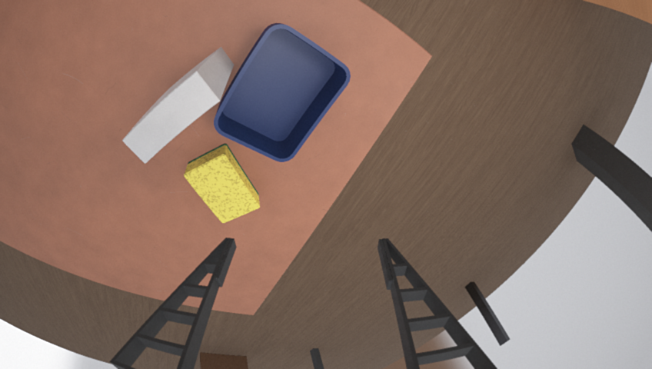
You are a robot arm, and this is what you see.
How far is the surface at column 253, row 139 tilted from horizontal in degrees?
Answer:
90
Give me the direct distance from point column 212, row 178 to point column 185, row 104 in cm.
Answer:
20
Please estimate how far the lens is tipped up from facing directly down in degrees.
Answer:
39
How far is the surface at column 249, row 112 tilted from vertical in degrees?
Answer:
90
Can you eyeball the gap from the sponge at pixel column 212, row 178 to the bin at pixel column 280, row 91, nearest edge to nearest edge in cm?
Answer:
3
